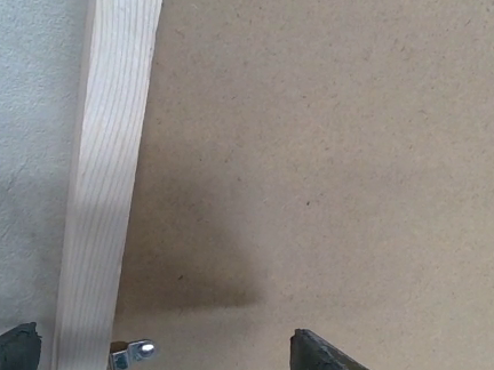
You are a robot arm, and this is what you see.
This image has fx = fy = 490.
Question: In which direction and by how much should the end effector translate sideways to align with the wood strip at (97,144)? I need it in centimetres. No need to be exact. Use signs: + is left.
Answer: 2

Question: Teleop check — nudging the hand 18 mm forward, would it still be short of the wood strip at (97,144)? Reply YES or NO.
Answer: YES.

